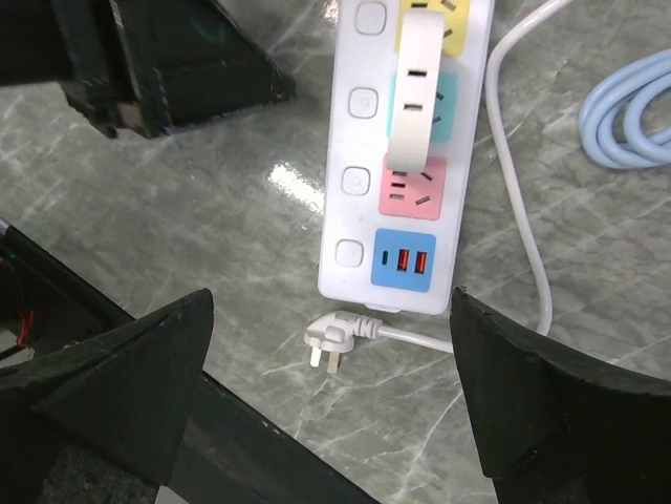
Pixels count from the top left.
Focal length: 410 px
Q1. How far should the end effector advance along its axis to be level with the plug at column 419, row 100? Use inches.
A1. 2.6 inches

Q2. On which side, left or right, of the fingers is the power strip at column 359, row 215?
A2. Right

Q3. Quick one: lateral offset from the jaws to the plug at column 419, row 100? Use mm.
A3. 35 millimeters to the right

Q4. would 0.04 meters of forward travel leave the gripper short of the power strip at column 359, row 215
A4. Yep

